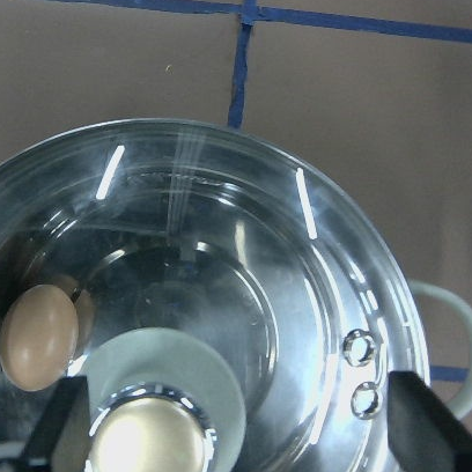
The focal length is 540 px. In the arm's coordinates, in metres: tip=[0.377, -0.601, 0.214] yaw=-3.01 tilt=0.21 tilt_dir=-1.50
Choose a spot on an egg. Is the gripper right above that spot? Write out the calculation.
Egg: at (38, 333)
Spot straight below the gripper: (224, 358)
Error right in the image ≈ -0.097 m
Error up in the image ≈ -0.002 m
Image right, in the arm's axes = (cos(yaw), sin(yaw)) = (cos(-3.01), sin(-3.01)) = (-0.991, -0.131)
Image up, in the arm's axes = (-sin(yaw), cos(yaw)) = (0.131, -0.991)
Move = error right × image right + error up × image up = -0.097 × (-0.991, -0.131) + (-0.002) × (0.131, -0.991) = (0.096, 0.015) m
Goal = tip + move = (0.377, -0.601) + (0.096, 0.015) = (0.473, -0.586) m
Distance to move = √(0.096² + 0.015²) = 0.097 m
Lined up (within 0.02 m)? 0.097 ≥ 0.02, so no
